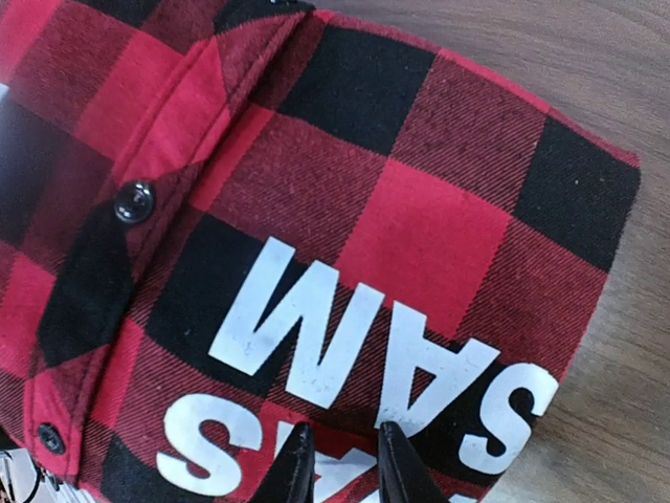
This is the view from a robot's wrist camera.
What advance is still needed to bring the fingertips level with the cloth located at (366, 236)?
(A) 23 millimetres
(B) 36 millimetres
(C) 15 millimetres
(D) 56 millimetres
B
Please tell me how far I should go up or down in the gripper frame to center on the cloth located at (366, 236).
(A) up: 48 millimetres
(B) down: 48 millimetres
A
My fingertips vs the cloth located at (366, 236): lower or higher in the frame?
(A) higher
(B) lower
B
